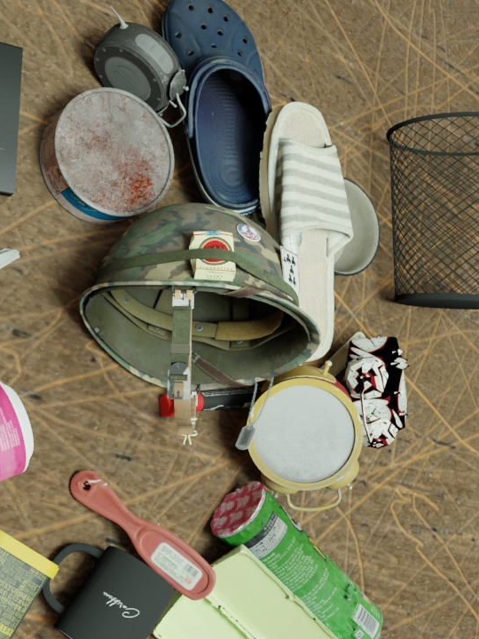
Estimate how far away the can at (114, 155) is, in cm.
82.3
